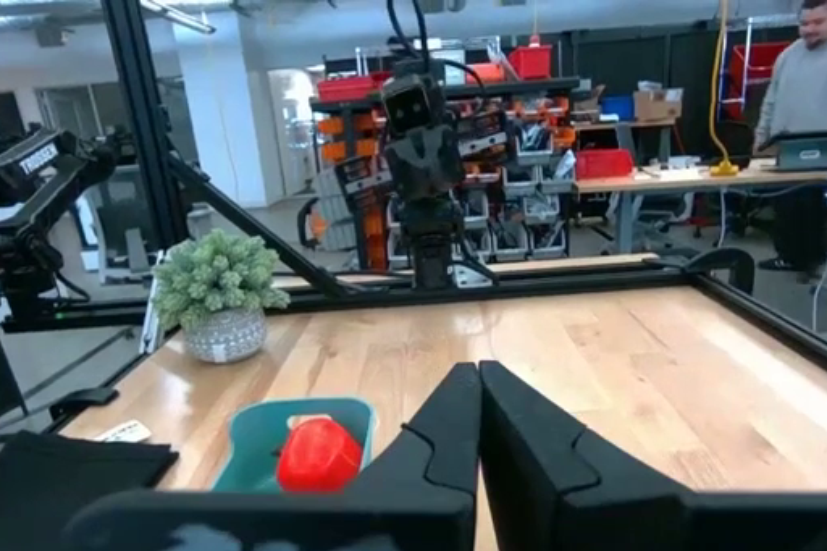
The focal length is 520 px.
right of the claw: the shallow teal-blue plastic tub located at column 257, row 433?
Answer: no
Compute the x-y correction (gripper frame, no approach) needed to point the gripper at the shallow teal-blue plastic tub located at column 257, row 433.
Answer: left by 5.2 in, then down by 6.8 in
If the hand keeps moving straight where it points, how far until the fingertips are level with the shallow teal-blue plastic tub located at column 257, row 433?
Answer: 8.8 in
